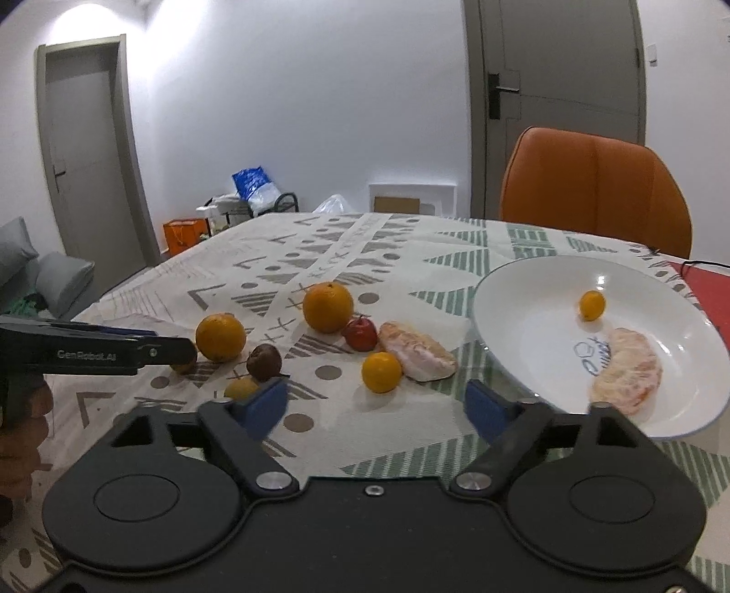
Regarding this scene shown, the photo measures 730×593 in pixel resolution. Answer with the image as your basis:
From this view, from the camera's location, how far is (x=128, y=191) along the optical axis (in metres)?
2.09

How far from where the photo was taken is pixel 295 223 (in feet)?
1.76

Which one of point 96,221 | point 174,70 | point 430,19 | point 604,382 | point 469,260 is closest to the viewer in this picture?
point 604,382

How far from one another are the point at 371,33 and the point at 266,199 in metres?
1.10

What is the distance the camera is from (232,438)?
0.07 meters

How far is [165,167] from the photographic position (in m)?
2.19

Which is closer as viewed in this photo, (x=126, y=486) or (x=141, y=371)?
(x=126, y=486)

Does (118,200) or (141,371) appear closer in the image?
(141,371)

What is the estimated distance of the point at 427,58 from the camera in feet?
4.34

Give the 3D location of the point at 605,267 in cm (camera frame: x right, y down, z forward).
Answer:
(20.9, -3.1, 25.7)

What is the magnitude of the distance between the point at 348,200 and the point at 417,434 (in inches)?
70.24

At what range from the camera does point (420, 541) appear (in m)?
0.04

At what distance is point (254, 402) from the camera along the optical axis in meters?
0.10

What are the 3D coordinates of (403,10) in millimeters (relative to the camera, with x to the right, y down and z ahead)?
(137, -1433, 1214)

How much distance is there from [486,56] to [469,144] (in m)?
0.46

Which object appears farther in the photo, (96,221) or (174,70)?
(96,221)

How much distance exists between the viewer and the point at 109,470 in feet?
0.15

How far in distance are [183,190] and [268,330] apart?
2554 mm

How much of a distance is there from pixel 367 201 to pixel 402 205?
8.43 inches

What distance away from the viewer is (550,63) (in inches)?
44.32

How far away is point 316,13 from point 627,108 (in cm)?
165.8

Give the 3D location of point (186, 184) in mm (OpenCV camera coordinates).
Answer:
(-1433, -882, 2191)

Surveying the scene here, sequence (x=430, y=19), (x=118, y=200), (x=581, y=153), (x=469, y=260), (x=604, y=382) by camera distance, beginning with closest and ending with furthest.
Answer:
(x=604, y=382) → (x=469, y=260) → (x=581, y=153) → (x=430, y=19) → (x=118, y=200)
